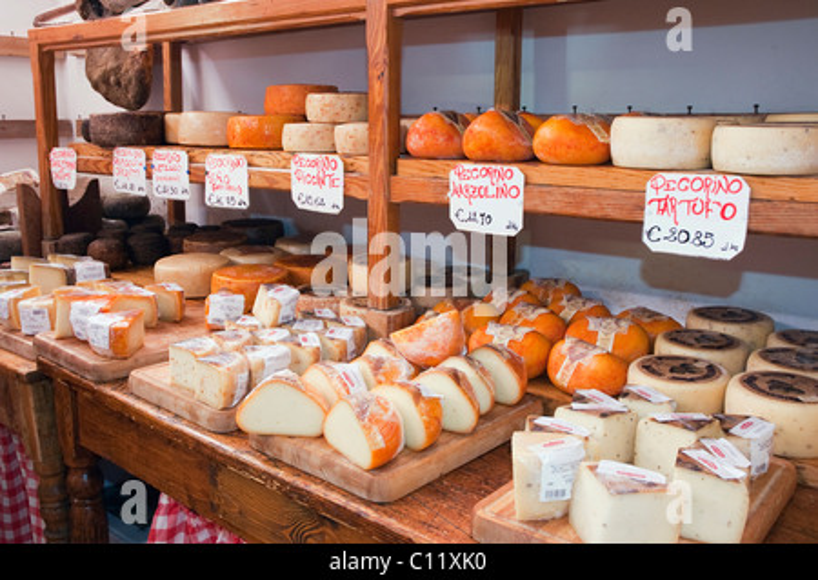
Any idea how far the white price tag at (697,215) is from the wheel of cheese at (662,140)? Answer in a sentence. The white price tag at (697,215) and the wheel of cheese at (662,140) sit about 0.13 meters from each other.
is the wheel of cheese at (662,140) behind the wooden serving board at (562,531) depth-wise yes
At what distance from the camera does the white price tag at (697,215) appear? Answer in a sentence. Looking through the camera, the white price tag at (697,215) is about 1.54 meters away.
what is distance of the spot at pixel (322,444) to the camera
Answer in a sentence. The spot at pixel (322,444) has a depth from the camera of 1.59 meters.
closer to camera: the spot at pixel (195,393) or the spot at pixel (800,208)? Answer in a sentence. Between the spot at pixel (195,393) and the spot at pixel (800,208), the one closer to the camera is the spot at pixel (800,208).
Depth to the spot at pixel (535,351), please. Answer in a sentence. Looking through the camera, the spot at pixel (535,351) is about 1.85 meters away.
